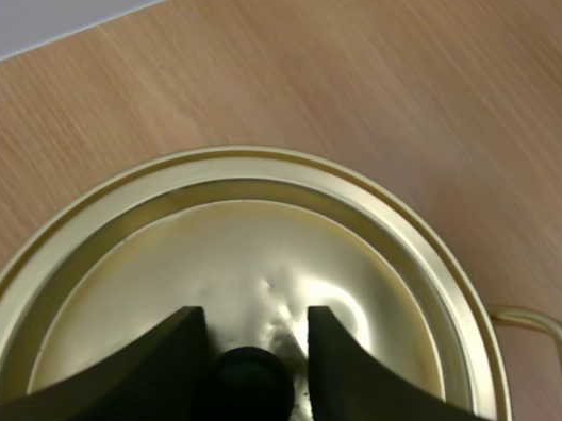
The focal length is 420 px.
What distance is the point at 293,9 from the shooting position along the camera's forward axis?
0.882 feet

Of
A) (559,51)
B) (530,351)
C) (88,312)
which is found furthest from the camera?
(559,51)

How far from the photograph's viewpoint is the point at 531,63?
271 millimetres

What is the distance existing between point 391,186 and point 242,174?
113mm

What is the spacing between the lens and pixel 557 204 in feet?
0.783

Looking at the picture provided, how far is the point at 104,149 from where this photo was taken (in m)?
0.229

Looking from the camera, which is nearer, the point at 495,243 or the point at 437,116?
the point at 495,243

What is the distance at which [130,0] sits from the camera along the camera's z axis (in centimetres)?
25.4

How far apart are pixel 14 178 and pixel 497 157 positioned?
272 mm

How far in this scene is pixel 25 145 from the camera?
226 mm

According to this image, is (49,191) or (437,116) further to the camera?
(437,116)

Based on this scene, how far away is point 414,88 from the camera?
0.843ft

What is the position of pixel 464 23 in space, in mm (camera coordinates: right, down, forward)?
(125, -128, 277)

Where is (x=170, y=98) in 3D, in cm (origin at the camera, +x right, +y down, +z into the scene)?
(-6.3, -6.4, 24.2)

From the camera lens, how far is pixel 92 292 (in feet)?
0.459

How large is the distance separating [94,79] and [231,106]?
3.13 inches

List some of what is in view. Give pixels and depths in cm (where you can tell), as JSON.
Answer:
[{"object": "lid", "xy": [271, 230], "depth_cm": 14.9}, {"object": "knob", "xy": [247, 386]}]

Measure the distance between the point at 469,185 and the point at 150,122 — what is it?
0.187 m
